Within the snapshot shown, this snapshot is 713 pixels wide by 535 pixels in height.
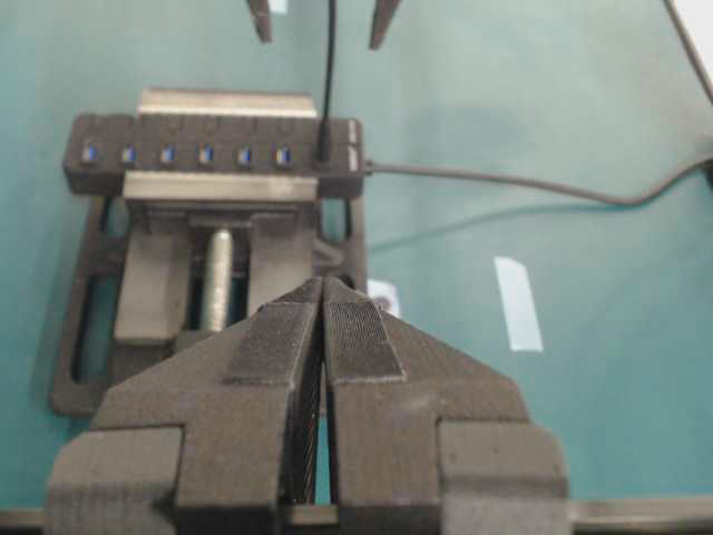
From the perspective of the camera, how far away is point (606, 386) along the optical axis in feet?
1.26

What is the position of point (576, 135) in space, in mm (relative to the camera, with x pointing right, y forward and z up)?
(162, 494, 89)

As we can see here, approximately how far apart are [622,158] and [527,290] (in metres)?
0.14

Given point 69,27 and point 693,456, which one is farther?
point 69,27

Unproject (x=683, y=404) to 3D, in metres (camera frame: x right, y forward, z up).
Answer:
(0.183, 0.381, -0.076)

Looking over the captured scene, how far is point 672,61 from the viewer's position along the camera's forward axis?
54.9cm

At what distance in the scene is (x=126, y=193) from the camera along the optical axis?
0.37m

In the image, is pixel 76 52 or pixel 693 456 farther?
pixel 76 52

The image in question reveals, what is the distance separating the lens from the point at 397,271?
0.42 meters

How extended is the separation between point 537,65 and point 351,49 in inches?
5.55

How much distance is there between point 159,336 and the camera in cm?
36.0

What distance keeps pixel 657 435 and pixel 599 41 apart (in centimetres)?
32.6

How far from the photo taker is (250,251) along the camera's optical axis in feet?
1.29

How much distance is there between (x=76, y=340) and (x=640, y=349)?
1.011 ft

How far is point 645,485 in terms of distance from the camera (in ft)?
1.16

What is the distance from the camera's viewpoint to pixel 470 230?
438 millimetres

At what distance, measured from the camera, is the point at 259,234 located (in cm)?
38.9

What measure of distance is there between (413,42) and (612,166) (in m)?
0.17

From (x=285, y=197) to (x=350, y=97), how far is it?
5.85 inches

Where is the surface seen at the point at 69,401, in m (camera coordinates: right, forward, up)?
(-0.136, 0.350, -0.069)
